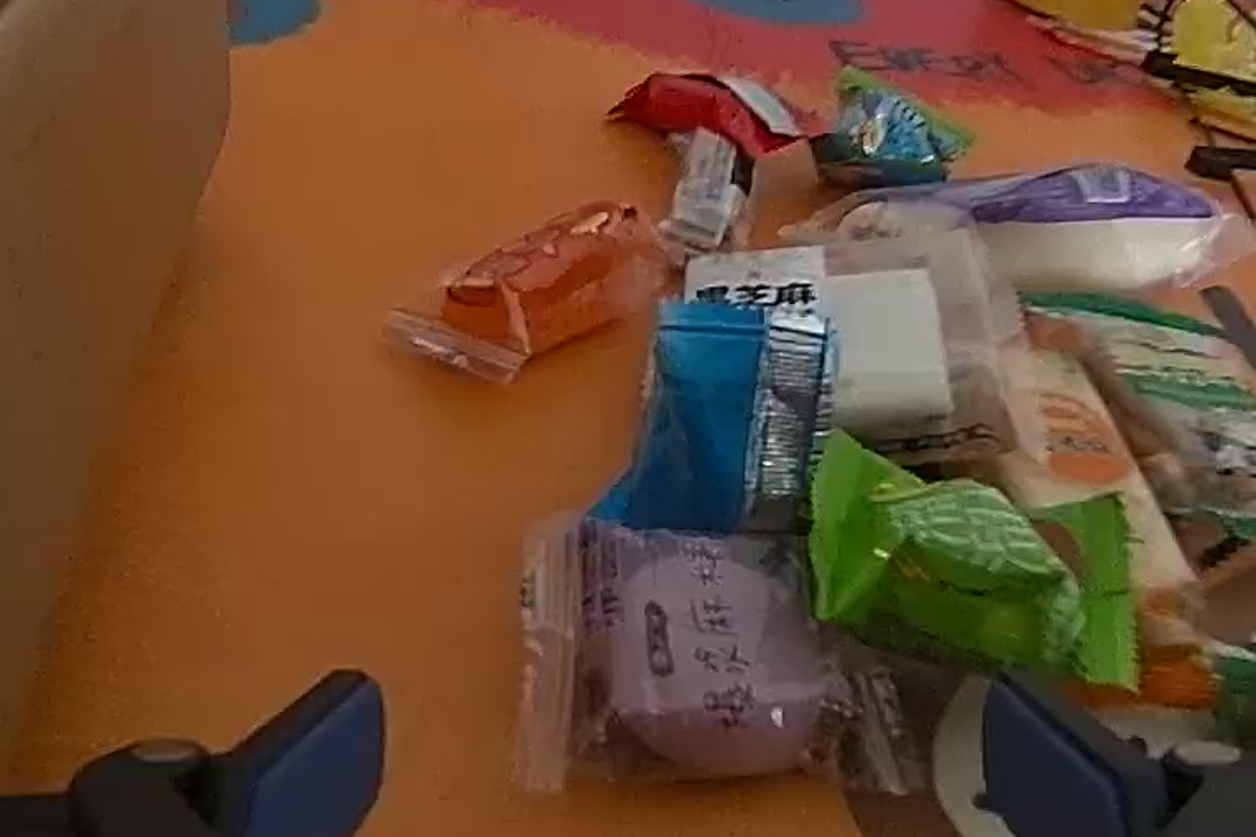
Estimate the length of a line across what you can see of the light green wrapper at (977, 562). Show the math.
Actual size ≈ 2.9 cm
Endpoints: (954, 664), (995, 489)
Apparent size = √((995 − 954)² + (664 − 489)²) = 180 px
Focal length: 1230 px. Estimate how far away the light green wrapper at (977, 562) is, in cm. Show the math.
Depth = focal length × actual size / apparent size = 1230 × 2.9 / 180 = 19.8 cm
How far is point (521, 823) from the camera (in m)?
0.184
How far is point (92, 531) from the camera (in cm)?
20.7
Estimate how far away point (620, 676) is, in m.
0.184
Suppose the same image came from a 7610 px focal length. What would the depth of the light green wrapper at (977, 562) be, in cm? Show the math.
Depth = focal length × actual size / apparent size = 7610 × 2.9 / 180 = 122.6 cm
